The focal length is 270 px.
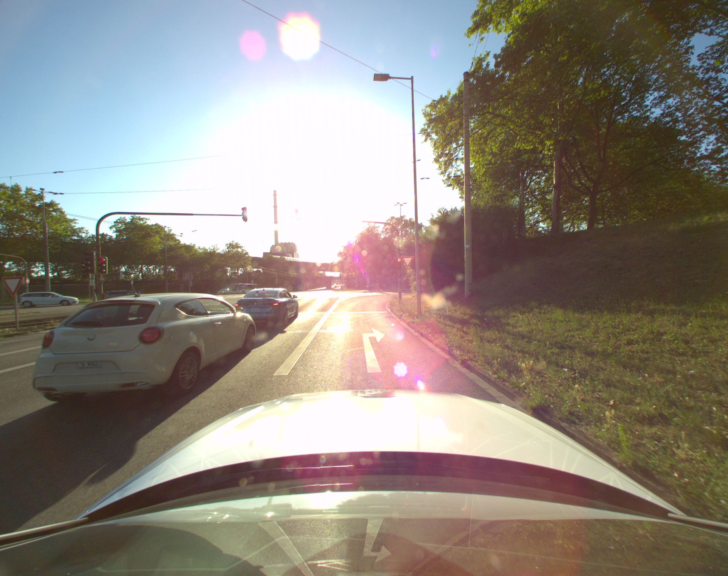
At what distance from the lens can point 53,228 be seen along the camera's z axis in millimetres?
39190

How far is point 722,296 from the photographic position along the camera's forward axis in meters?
5.30

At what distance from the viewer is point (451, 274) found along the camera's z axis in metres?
17.1

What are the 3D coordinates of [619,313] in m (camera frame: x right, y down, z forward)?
(5.67, 0.60, 6.18)

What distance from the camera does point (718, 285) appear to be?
5847mm

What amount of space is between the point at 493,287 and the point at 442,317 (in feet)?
12.8

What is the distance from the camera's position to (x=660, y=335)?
4675 mm

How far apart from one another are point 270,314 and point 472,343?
6.82m

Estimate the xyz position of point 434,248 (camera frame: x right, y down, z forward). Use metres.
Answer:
(4.43, -2.55, 18.52)

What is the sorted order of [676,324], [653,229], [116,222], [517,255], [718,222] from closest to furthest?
1. [676,324]
2. [718,222]
3. [653,229]
4. [517,255]
5. [116,222]

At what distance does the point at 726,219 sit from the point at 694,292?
19.6 ft

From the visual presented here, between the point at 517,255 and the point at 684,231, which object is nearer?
the point at 684,231

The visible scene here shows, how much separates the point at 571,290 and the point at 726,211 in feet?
22.8

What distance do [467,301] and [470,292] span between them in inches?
36.7

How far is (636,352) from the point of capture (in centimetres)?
442

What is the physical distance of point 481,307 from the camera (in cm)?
1054

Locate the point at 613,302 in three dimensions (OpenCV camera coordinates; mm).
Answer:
(6073, 398, 6759)

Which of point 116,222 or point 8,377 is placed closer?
point 8,377

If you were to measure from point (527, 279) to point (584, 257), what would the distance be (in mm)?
2567

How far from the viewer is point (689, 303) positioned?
5484 millimetres

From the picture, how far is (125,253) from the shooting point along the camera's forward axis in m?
59.1

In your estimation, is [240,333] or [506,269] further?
[506,269]

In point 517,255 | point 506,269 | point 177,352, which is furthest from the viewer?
point 517,255
